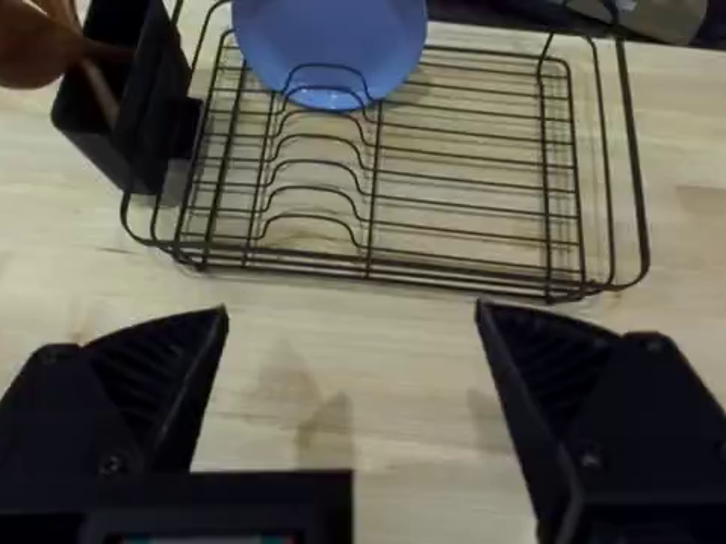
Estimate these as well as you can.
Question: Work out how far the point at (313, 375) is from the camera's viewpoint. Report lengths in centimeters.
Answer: 47.0 cm.

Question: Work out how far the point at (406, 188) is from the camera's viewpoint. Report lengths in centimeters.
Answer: 54.0 cm.

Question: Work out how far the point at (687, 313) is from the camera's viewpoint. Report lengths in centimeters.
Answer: 50.9 cm.

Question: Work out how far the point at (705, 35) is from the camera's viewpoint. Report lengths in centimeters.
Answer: 179.1 cm.

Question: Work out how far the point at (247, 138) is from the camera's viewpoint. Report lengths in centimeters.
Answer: 55.0 cm.

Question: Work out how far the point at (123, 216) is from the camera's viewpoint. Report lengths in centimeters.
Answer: 41.5 cm.

